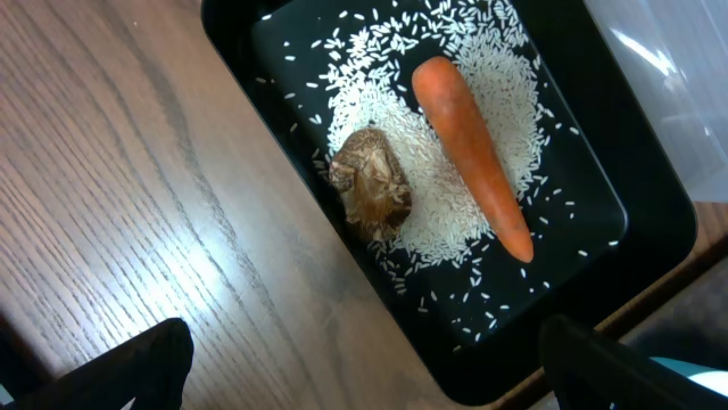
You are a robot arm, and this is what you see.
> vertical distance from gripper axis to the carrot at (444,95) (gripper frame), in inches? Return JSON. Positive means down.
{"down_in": -1.4}
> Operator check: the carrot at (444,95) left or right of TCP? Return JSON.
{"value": "right"}
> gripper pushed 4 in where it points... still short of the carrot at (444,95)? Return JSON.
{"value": true}
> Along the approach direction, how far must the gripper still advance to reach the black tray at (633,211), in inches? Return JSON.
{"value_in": 6.1}
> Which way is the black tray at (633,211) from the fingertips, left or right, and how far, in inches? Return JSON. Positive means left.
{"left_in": -7.3}
